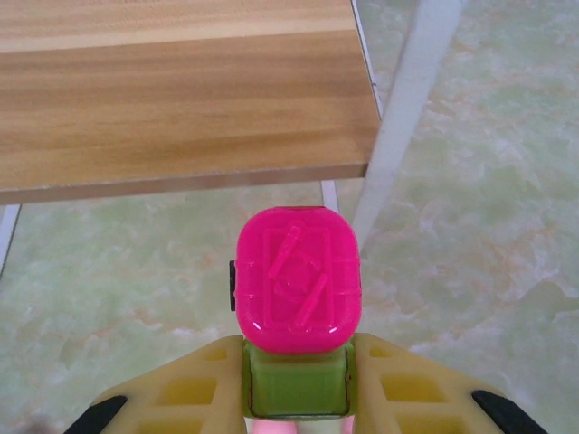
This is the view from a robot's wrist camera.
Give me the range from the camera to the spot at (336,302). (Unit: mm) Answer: 67 mm.
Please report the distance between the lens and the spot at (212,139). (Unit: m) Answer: 0.142 m.
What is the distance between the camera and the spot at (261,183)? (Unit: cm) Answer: 14.4 cm.
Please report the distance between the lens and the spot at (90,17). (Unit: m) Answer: 0.178 m.
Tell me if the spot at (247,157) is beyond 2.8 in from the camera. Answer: Yes.
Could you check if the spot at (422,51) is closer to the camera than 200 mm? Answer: Yes.
